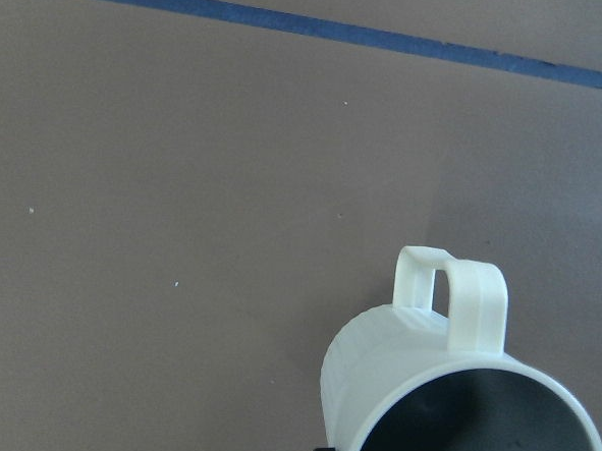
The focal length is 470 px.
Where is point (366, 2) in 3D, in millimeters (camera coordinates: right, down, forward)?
(35, -119, 251)

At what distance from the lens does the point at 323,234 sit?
0.25 meters

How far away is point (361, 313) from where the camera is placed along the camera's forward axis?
254 mm

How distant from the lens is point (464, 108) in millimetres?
259

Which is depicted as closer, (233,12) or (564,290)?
(233,12)

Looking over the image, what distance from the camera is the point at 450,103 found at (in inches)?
10.15

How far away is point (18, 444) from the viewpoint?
9.22 inches

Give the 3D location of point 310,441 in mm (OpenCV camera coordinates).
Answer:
(5, 115, 252)

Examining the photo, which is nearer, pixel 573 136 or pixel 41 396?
pixel 41 396

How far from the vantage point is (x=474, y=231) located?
10.27 inches

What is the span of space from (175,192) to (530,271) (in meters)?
0.20

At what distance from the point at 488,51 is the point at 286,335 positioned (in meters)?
0.19

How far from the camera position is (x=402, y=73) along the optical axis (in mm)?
254

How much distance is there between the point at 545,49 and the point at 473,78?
4.7cm

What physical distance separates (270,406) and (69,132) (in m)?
0.17

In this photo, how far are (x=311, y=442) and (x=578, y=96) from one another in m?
0.24

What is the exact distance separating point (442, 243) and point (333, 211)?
63mm

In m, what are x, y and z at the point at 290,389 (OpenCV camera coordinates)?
(-0.005, 0.086, 0.250)

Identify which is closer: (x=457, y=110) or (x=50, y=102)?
(x=50, y=102)

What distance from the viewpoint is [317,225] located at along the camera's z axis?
0.821ft

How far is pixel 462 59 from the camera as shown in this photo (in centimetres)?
25.8
